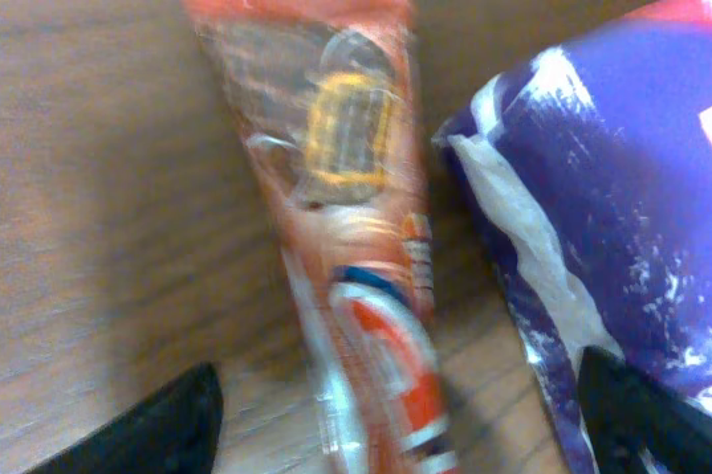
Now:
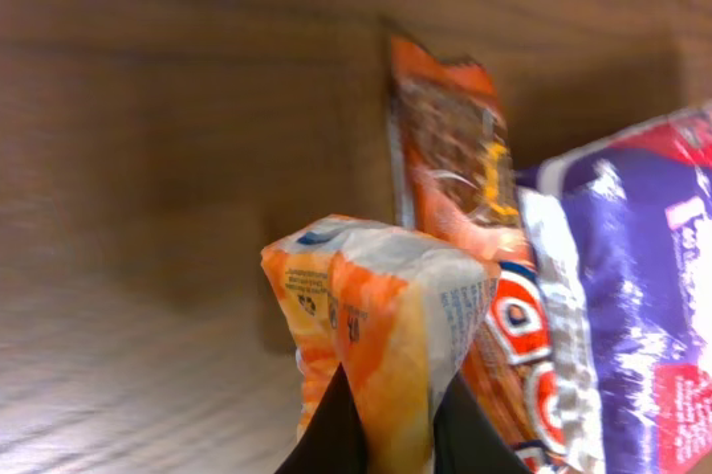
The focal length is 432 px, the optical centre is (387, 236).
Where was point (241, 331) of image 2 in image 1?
[60, 398]
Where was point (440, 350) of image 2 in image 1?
moved
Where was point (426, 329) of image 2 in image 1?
moved
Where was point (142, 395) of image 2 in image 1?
out of view
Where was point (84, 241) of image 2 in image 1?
out of view
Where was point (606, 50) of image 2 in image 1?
out of view
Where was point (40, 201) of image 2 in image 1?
out of view
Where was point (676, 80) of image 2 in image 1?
out of view
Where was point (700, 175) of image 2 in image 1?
out of view
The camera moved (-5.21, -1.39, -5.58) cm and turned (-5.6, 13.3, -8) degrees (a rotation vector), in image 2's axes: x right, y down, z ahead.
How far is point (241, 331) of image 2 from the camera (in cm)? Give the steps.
Match in image 1: (60, 398)
Lens distortion: small
With the camera's turn undone = (60, 398) rotated by (5.6, -13.3, 8) degrees = (-144, 321)
Parallax in x = -144 - 241 = -385 px
Pixels from centre = -144 - 387 = -531 px
Depth = (focal length * move right - pixels from centre * move ahead) / parallax = (432 * (-5.21) - (-531) * (-5.58)) / (-385) = (-2250.72 - 2962.98) / (-385) = -5213.7 / (-385) = 13.5 cm
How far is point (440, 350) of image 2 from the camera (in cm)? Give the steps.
Match in image 1: it moved, so can't triangulate
Depth by eye: about 7.0 cm
